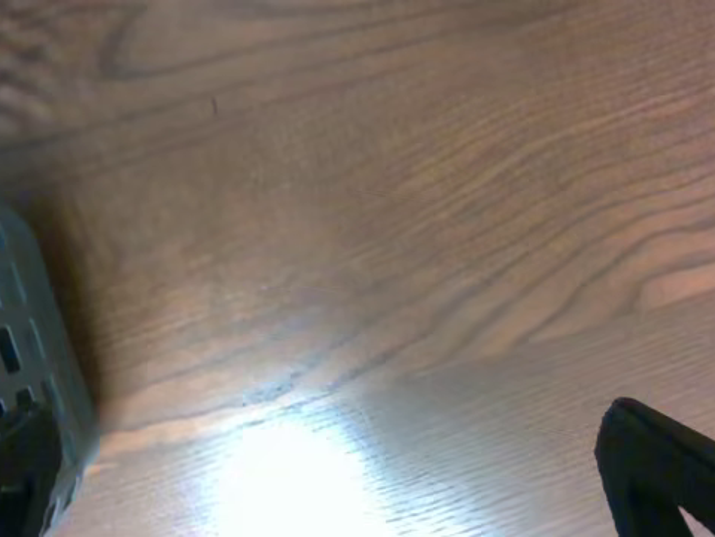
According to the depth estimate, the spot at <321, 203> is 31 centimetres from the camera.
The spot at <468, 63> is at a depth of 30 centimetres.
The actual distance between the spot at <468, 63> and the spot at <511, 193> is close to 9 centimetres.
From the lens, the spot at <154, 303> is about 32 centimetres away.
